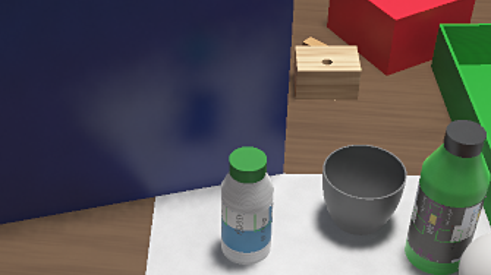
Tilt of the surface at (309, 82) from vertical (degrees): 0
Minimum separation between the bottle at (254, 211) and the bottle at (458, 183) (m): 0.116
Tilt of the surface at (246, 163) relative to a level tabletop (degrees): 1
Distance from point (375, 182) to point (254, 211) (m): 0.147
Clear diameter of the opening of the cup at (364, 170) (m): 0.069
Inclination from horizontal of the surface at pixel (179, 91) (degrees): 90
